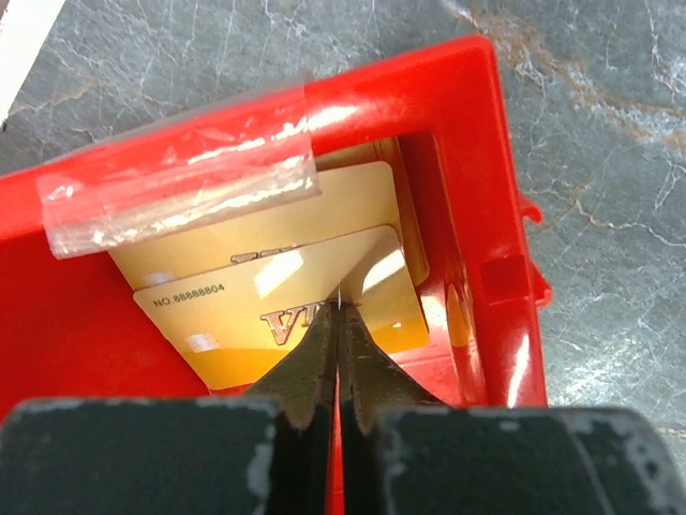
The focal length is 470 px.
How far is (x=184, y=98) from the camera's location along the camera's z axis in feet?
0.473

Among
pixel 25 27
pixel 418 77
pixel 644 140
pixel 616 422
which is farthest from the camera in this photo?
pixel 25 27

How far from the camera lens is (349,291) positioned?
0.146 metres

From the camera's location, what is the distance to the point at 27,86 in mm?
149

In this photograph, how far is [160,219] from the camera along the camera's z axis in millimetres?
72

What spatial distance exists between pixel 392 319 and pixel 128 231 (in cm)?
9.7

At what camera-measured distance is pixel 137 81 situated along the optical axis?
14.4 cm

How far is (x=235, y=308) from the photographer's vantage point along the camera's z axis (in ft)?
0.485

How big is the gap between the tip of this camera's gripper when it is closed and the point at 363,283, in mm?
14

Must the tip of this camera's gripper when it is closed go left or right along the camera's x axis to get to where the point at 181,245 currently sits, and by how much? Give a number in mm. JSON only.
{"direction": "left", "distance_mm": 45}

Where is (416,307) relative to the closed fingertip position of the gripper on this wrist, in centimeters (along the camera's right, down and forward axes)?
(2.5, -0.3, 0.0)

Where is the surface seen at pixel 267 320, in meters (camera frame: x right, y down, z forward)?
(-0.025, 0.020, 0.151)

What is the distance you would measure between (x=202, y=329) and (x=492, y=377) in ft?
0.332

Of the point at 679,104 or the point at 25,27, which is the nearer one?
the point at 679,104

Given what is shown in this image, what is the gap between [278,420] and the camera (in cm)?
3.5

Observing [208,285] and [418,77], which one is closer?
[418,77]

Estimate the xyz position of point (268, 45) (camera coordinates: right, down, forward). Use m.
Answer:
(-0.022, -0.062, 0.136)

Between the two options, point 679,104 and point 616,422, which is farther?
point 679,104

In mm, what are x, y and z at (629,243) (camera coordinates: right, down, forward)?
(90, -4, 144)

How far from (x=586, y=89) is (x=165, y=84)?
0.124m

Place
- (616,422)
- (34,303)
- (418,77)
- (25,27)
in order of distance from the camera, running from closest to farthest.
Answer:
1. (616,422)
2. (418,77)
3. (34,303)
4. (25,27)

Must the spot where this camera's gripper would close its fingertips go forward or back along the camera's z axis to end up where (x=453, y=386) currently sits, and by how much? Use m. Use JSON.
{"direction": "forward", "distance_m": 0.019}

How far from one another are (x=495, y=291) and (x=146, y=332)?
0.114 metres

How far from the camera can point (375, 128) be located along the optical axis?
0.218 feet

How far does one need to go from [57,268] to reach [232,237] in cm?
4.5

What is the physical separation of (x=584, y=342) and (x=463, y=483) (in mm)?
150

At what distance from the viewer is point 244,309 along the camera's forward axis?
0.486 feet
